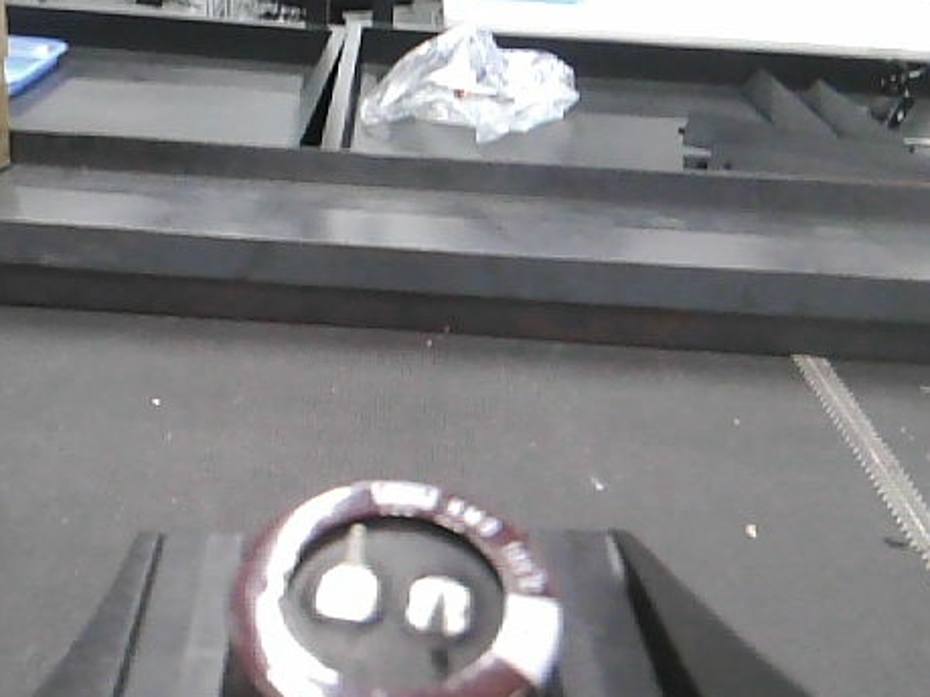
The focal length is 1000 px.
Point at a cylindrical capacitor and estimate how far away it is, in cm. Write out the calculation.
Location: (394, 612)
Endpoints: (234, 665), (552, 665)
Size in pixels = 552 - 234 = 318 px
Actual size ≈ 2.7 cm
Depth = focal length × actual size / size in pixels = 1000 × 2.7 / 318 = 8.5 cm
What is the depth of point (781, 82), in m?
1.64
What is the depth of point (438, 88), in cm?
137.5
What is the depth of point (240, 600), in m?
0.09
